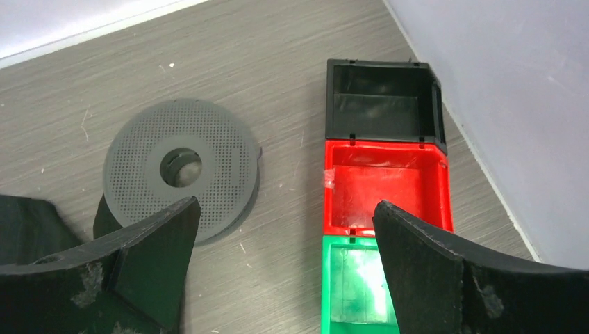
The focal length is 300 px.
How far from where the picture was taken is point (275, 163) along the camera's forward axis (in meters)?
0.46

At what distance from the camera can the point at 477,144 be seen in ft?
1.55

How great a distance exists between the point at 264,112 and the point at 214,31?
0.595ft

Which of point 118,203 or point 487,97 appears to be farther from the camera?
point 487,97

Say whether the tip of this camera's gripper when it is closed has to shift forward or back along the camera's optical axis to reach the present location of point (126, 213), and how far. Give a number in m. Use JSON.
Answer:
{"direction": "forward", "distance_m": 0.221}

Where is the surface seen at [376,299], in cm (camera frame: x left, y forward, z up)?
(-11.4, 40.0, -17.2)

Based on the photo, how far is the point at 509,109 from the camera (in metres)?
0.41

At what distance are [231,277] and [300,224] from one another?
0.12m

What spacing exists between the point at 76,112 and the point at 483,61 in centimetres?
63.4

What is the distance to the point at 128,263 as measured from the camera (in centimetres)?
8.6

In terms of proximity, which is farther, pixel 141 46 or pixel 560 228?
pixel 141 46

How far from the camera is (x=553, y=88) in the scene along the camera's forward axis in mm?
347

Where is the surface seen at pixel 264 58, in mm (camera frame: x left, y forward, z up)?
(45, 512, 191)

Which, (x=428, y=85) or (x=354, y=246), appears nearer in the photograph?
(x=354, y=246)

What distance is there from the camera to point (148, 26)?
0.53m

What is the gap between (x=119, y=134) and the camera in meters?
0.40

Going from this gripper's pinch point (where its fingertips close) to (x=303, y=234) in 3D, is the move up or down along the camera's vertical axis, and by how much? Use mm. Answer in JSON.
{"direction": "down", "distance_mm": 74}

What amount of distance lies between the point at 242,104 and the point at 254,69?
6.7 cm

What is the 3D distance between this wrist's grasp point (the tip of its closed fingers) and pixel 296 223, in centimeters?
29.6

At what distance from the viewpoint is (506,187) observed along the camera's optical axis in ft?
1.47

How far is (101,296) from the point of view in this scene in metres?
0.07

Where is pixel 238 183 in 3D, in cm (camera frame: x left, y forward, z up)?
(6.7, 38.7, -1.6)

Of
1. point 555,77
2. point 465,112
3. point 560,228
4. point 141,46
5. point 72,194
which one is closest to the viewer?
point 555,77

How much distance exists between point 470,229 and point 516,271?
1.431 feet

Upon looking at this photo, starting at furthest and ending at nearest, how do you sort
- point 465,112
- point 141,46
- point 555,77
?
1. point 141,46
2. point 465,112
3. point 555,77

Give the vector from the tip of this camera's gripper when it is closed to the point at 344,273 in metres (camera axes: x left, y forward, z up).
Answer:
(-0.076, 0.262, -0.122)

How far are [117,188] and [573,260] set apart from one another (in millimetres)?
611
